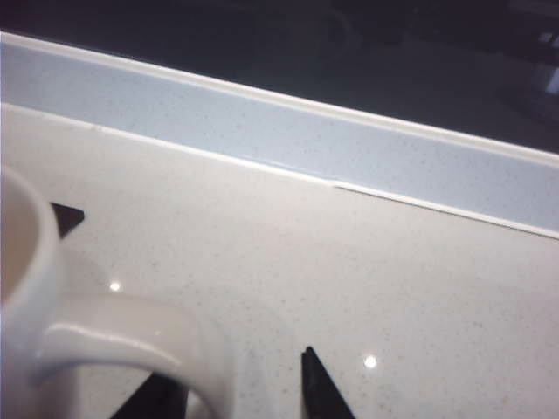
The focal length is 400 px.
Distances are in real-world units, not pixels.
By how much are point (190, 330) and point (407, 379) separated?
0.312 feet

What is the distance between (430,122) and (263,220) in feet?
0.45

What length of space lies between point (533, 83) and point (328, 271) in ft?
0.60

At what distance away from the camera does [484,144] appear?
26.6 cm

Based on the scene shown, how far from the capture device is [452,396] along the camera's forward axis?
0.17m

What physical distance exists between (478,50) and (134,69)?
0.23m

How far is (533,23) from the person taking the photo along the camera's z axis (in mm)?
240

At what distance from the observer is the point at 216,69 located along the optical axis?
289 millimetres

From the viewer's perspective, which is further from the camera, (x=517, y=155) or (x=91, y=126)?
(x=91, y=126)

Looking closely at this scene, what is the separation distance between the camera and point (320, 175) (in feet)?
0.97

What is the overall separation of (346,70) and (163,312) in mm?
196

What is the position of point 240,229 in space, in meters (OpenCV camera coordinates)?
(-0.026, 0.013, 0.238)

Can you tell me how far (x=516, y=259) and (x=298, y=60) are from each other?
0.644 ft

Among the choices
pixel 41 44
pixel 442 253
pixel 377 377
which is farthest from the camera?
pixel 41 44

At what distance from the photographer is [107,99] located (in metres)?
0.30

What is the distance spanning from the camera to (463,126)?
0.914 ft

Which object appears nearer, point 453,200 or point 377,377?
point 377,377

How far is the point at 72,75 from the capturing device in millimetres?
292

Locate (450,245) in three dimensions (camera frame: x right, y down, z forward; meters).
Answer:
(0.108, 0.024, 0.260)

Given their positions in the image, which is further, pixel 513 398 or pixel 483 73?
pixel 483 73

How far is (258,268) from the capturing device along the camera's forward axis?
0.21 m

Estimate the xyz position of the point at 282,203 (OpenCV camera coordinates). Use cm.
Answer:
(-0.1, -0.3, 26.8)

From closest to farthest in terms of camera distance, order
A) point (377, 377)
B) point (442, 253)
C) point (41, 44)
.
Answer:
point (377, 377)
point (442, 253)
point (41, 44)
